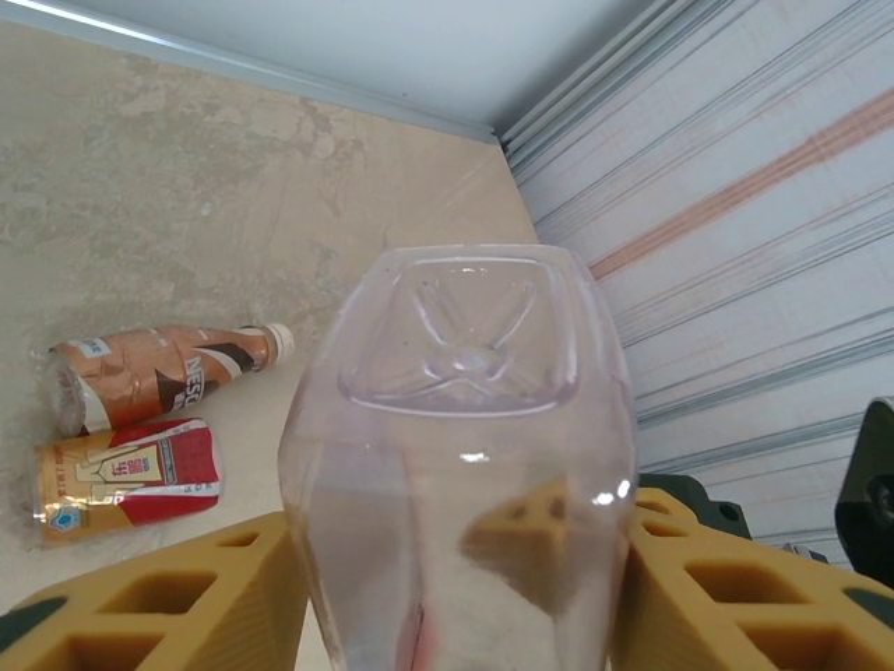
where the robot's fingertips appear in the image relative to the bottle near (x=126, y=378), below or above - Below
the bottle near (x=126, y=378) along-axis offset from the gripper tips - 0.204 metres
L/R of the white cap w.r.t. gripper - Left
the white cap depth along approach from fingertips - 0.316 metres
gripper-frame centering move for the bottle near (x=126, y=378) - Left 0.188 metres, down 0.092 metres
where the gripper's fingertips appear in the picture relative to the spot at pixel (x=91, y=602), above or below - Above
